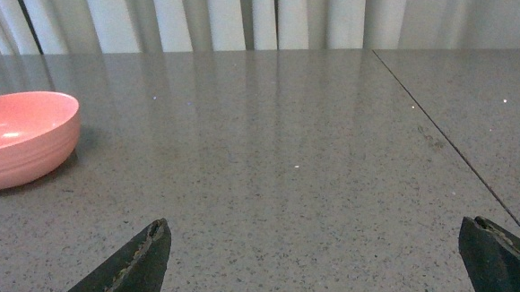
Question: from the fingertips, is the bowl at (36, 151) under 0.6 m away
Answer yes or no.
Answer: yes

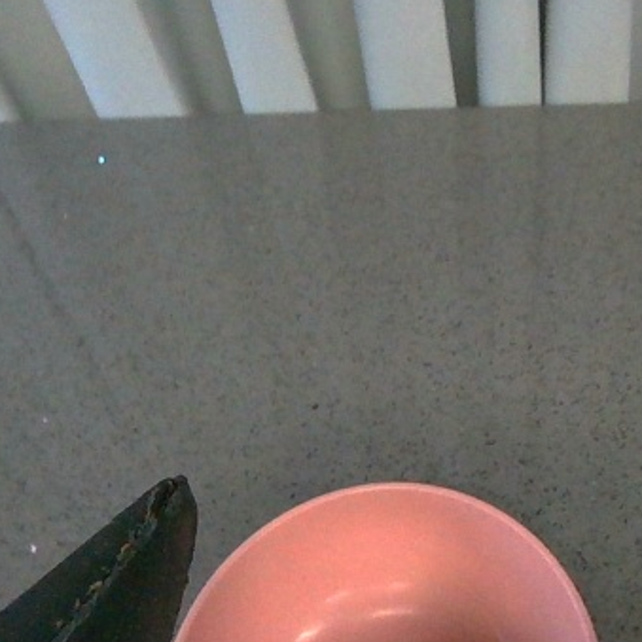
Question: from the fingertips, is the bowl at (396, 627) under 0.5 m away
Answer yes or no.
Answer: yes

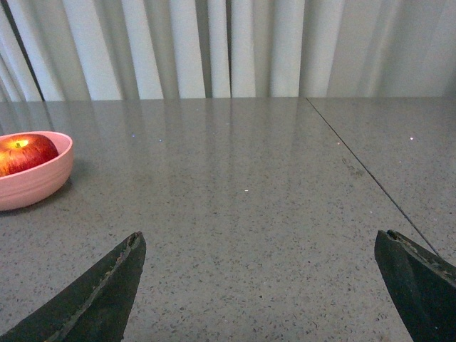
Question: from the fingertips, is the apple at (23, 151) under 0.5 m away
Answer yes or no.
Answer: yes

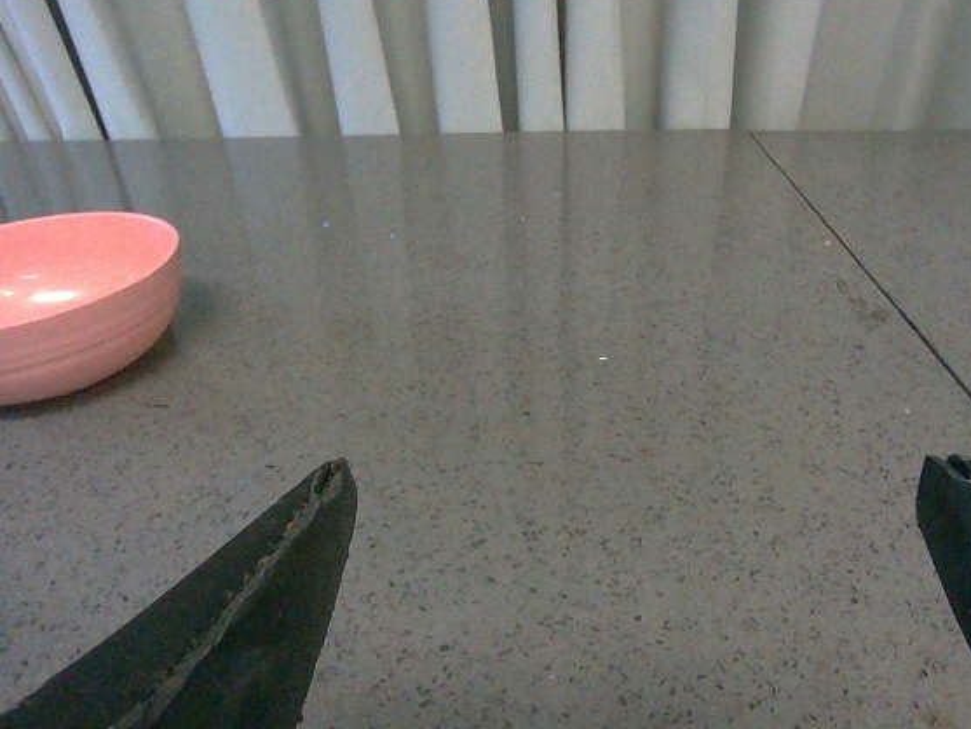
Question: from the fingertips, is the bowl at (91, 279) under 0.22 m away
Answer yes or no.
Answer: no

